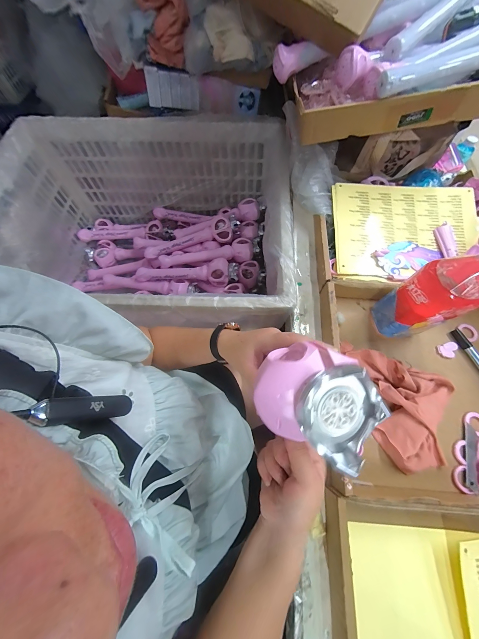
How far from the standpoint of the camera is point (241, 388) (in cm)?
54.0

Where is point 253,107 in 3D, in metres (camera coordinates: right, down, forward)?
(0.046, -0.666, 0.732)

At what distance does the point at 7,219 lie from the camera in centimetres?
63.5

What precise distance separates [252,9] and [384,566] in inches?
41.80

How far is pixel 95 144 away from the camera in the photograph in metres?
0.72

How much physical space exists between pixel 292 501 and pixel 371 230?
502 millimetres

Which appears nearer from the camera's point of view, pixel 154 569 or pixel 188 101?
pixel 154 569

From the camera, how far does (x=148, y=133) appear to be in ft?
2.30

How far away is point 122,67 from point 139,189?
31.7 cm

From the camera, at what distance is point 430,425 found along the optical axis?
14.70 inches

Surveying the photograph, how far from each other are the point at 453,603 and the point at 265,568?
0.955ft

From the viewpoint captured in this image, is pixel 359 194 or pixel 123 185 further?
pixel 123 185

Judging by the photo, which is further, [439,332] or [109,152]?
[109,152]

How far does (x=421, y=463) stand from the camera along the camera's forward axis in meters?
0.36

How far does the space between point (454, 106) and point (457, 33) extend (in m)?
0.13

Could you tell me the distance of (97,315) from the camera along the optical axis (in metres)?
0.21

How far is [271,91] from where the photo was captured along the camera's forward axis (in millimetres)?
703

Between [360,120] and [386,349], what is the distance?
425 millimetres

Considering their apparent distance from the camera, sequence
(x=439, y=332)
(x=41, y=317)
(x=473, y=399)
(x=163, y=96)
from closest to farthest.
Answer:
(x=41, y=317) → (x=473, y=399) → (x=439, y=332) → (x=163, y=96)

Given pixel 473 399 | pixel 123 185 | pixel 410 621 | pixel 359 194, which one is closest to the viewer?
pixel 410 621

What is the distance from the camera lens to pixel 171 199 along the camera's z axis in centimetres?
89.9

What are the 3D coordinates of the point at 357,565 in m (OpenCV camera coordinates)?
(0.169, 0.351, 0.328)

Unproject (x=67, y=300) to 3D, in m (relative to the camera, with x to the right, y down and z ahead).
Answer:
(-0.143, -0.016, 0.194)
